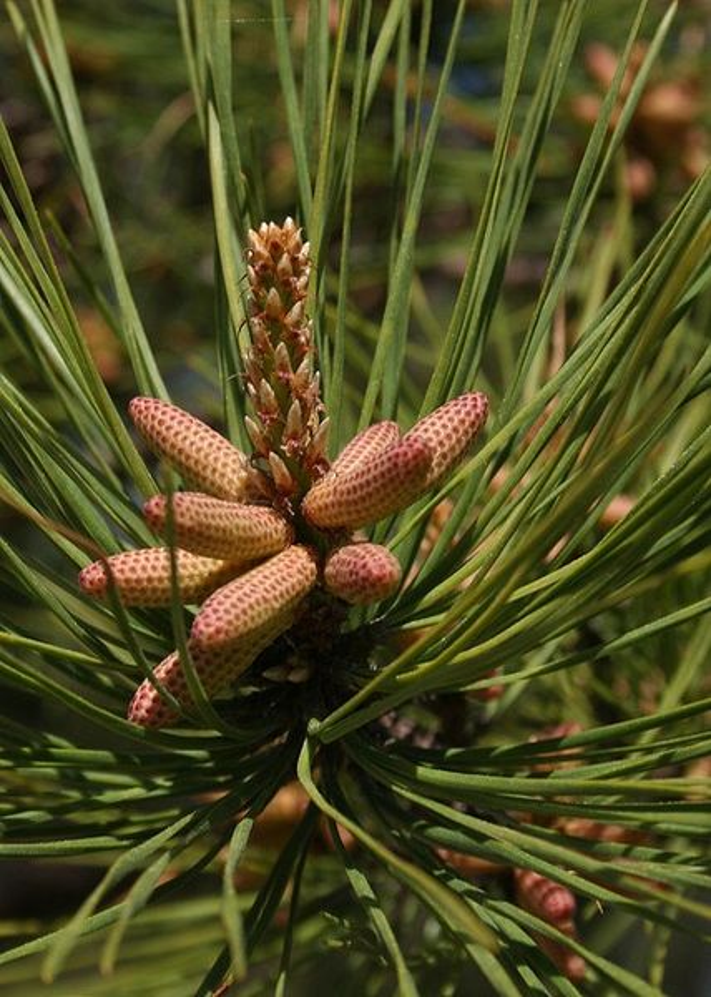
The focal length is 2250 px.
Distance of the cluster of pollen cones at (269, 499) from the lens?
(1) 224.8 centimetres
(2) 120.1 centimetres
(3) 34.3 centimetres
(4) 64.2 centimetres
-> 3
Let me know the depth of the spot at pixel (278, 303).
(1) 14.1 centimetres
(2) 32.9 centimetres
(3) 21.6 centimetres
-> 2
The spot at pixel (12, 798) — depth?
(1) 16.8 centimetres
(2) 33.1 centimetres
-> 2
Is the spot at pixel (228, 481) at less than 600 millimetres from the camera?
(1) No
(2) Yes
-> 2
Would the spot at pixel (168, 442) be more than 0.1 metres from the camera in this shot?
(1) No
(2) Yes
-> 2
